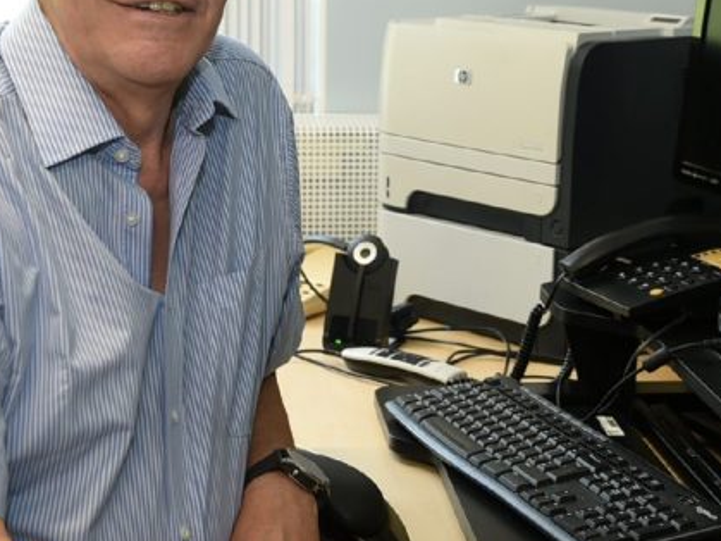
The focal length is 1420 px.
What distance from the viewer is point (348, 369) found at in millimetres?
1846

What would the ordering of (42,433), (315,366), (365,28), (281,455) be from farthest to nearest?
(365,28) > (315,366) > (281,455) > (42,433)

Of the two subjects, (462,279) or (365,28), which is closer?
(462,279)

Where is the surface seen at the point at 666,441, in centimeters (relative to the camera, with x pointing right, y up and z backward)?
(33, -18, -150)

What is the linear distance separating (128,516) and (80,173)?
0.31m

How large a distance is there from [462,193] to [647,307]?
0.48 m

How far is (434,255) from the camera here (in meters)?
1.99

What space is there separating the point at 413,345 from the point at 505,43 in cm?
42

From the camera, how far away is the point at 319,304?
2105mm

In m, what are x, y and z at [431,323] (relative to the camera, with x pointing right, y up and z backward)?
(0.10, -0.07, -2.01)

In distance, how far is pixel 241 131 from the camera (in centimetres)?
152

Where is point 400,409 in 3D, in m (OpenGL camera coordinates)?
(0.04, -0.15, -1.53)

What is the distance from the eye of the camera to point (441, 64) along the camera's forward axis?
6.40 feet

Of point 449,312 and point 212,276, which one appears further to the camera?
point 449,312

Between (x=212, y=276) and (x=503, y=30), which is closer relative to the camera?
(x=212, y=276)

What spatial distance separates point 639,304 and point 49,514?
646mm

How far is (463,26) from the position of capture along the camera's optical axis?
1.95 metres

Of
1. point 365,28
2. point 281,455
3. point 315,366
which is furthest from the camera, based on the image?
point 365,28

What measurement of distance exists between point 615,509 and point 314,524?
367mm

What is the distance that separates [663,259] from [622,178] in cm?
26

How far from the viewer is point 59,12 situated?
1.33 metres

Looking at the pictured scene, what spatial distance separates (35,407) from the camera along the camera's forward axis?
4.01 feet

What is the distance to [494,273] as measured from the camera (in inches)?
75.2
